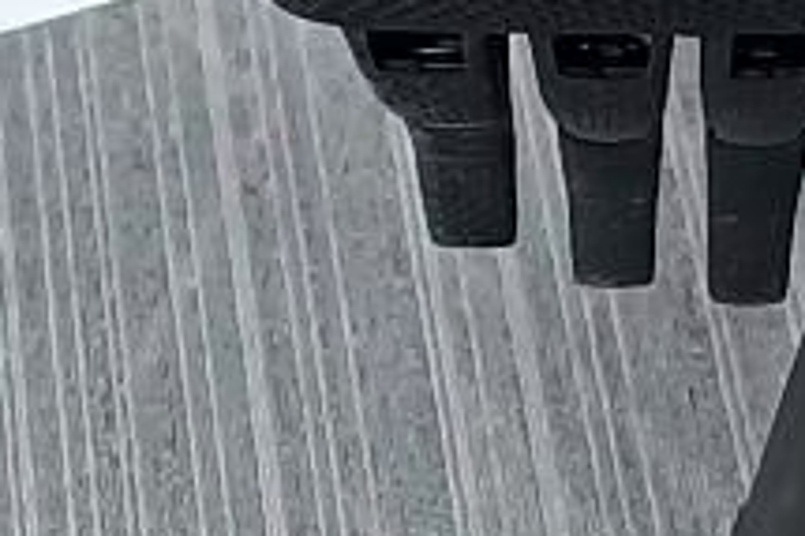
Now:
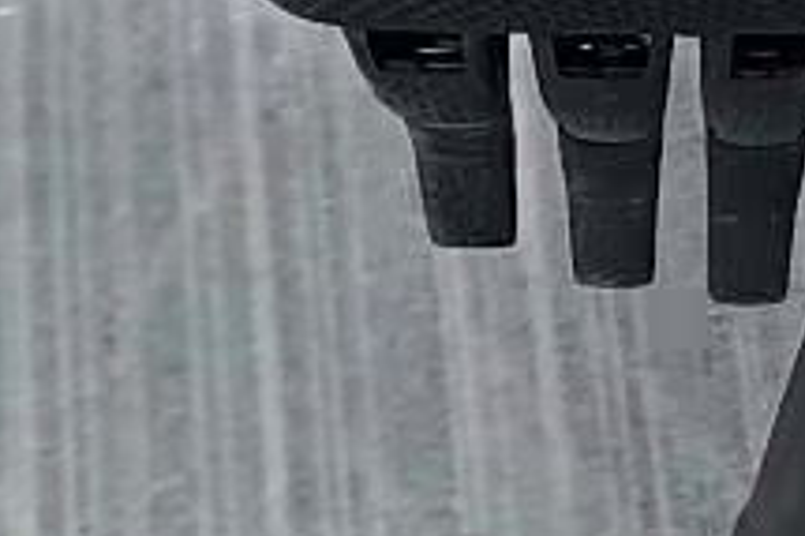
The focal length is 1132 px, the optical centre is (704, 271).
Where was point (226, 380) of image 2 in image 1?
[224, 448]
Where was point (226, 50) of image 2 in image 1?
[205, 130]
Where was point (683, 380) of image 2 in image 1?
[671, 421]
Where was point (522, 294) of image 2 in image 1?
[508, 344]
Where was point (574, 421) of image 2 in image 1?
[568, 466]
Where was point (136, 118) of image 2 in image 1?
[122, 197]
